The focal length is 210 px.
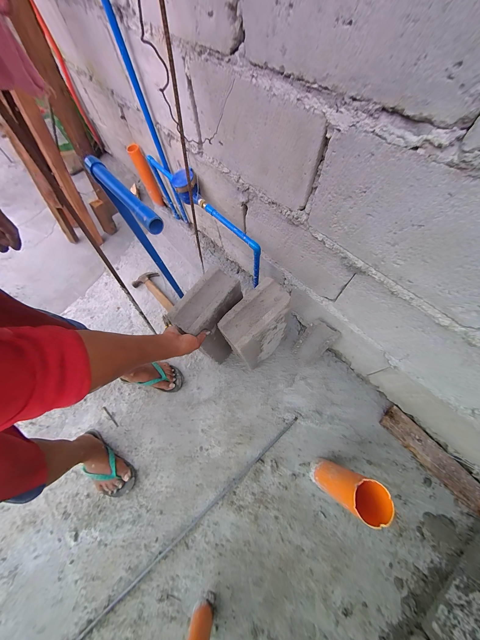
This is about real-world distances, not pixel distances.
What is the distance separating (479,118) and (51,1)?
1.489 metres

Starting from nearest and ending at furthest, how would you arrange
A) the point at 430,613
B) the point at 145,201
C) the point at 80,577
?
the point at 430,613 → the point at 80,577 → the point at 145,201

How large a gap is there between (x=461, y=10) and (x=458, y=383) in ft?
1.954

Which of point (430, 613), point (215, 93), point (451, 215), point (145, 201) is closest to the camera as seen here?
point (451, 215)

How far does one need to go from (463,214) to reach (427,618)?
1.003 metres

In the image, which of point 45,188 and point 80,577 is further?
point 45,188

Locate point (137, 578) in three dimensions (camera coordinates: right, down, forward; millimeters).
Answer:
(-312, 785, 653)

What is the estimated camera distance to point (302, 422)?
80.5cm

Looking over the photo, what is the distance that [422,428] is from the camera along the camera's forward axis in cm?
73.4

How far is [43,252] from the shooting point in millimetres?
1227

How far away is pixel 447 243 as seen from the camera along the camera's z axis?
1.085 feet

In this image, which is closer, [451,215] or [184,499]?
[451,215]

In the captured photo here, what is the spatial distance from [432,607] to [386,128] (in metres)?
1.129

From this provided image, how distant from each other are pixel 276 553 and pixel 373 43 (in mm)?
1129

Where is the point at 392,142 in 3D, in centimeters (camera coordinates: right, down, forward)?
(21.5, -25.2, 30.4)

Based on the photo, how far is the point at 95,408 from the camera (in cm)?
85.4

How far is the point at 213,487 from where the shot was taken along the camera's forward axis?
0.740 m

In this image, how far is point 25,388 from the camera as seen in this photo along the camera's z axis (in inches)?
8.78

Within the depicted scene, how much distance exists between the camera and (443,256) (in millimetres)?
347

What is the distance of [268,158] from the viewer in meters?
0.489

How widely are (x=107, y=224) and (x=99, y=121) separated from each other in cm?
60.5

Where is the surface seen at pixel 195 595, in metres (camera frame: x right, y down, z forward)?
(-0.130, 0.810, 0.631)

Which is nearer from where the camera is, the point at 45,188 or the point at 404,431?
the point at 404,431
